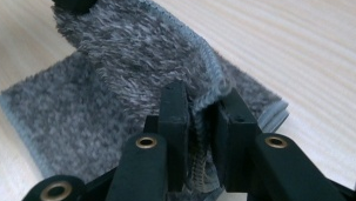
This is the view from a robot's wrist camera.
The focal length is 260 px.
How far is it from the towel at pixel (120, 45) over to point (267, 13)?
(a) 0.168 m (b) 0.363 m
(a)

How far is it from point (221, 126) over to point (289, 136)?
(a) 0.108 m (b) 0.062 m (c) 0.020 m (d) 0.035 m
(a)

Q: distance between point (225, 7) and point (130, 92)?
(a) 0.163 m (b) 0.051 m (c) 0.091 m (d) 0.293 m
(a)

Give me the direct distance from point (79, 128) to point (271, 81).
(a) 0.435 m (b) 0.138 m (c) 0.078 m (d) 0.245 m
(b)

